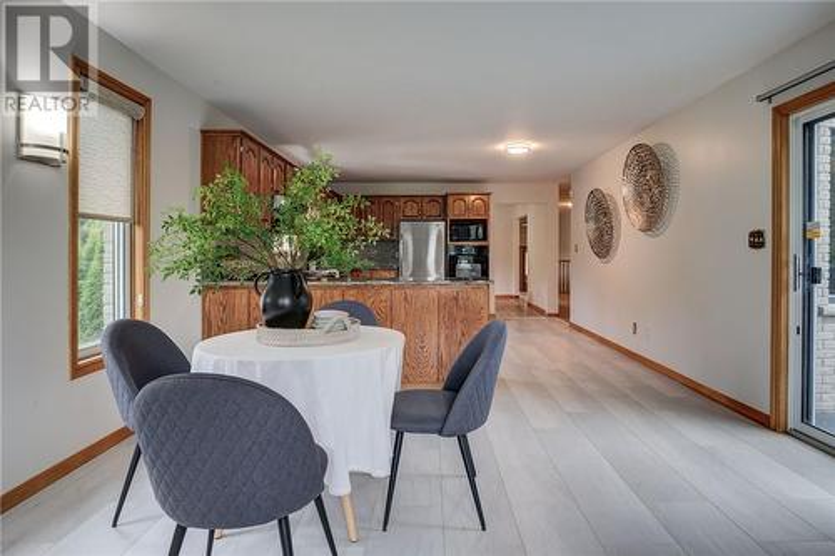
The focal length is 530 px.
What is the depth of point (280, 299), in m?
2.254
